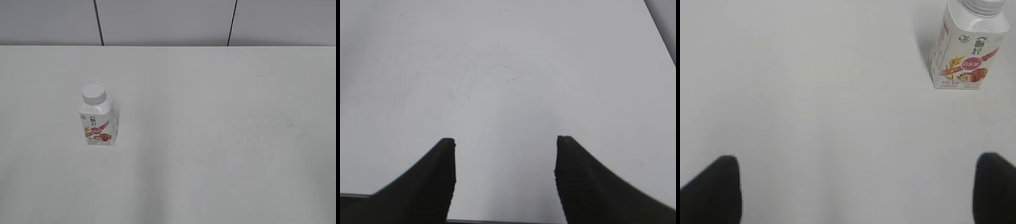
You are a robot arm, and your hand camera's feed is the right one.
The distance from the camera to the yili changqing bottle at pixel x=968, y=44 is 404 mm.
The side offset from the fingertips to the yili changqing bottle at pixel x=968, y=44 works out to 118 mm to the right.
